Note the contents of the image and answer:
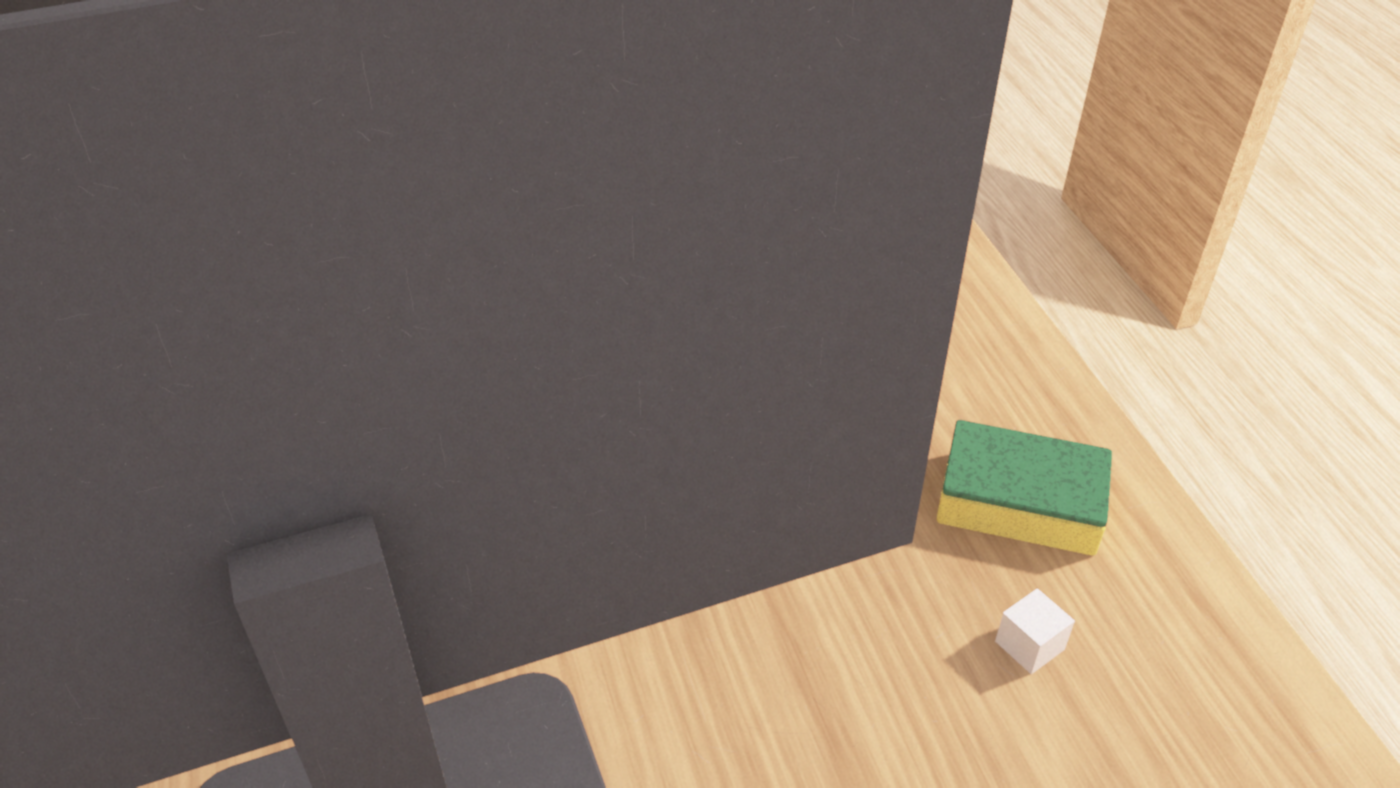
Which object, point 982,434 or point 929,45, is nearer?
point 929,45

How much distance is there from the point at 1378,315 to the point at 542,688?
186.0 centimetres

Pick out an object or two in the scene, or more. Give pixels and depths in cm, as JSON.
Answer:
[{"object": "cube", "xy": [1034, 631], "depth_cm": 75.6}]

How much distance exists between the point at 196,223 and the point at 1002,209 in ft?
6.846

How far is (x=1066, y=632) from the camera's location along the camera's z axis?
0.765 m

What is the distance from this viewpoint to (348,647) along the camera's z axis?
1.655ft

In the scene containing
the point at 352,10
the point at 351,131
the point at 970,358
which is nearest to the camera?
the point at 352,10

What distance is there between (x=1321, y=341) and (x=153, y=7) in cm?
208.3

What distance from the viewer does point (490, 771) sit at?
71.2 cm

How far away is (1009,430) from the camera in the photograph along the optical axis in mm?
868

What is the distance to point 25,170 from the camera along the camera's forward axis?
1.172 ft

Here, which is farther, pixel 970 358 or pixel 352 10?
pixel 970 358

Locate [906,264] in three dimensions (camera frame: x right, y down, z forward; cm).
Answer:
(8.4, -5.3, 51.5)

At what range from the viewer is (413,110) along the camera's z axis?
1.275 feet

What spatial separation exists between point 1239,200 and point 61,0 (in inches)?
63.01

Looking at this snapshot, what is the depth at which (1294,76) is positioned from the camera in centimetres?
266.7

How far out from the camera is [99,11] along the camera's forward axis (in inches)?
13.25

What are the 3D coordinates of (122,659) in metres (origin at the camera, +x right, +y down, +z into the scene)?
(-0.228, 0.105, 0.500)
